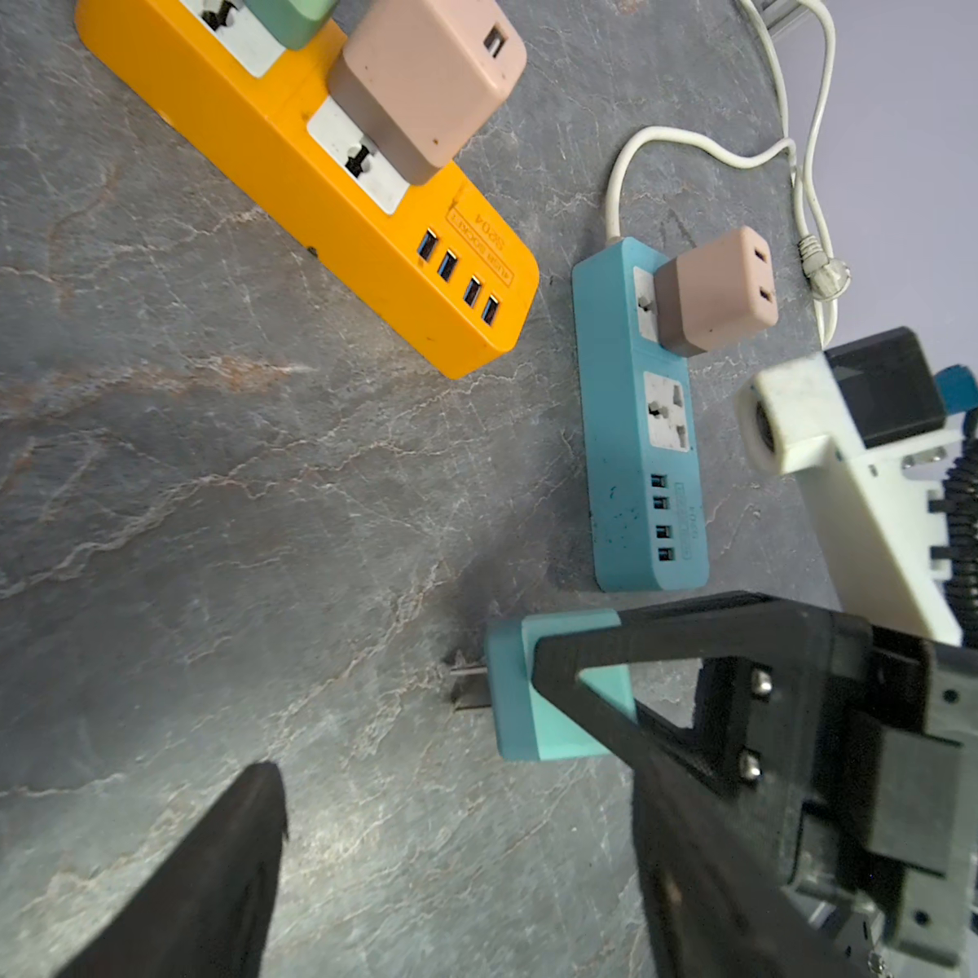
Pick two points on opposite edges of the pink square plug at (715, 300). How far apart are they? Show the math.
True size ≈ 4.5 cm
Opposite edges: (697, 248), (731, 345)
Apparent size = √((731 − 697)² + (345 − 248)²) = 103 px
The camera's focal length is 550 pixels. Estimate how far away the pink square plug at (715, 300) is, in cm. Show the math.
Depth = focal length × true size ÷ apparent size = 550 × 4.5 ÷ 103 = 24.0 cm
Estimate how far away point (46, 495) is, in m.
0.14
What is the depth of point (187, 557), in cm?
15.6
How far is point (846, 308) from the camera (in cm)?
53.5
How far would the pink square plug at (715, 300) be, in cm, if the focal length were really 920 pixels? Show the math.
Depth = focal length × true size ÷ apparent size = 920 × 4.5 ÷ 103 = 40.2 cm
